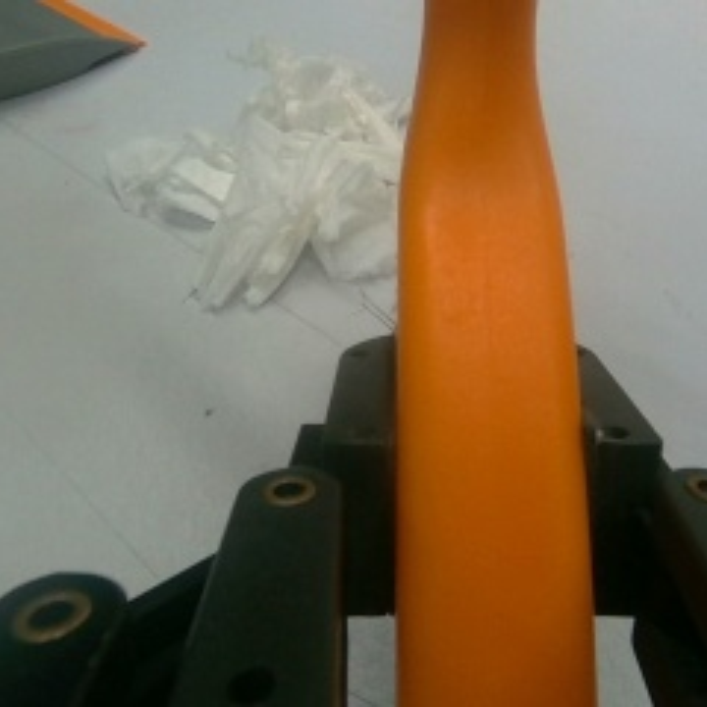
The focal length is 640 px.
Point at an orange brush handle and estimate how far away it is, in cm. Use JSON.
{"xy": [496, 581], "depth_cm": 7.0}
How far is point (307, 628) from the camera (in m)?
0.05
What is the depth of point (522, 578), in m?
0.07
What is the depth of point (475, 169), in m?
0.09
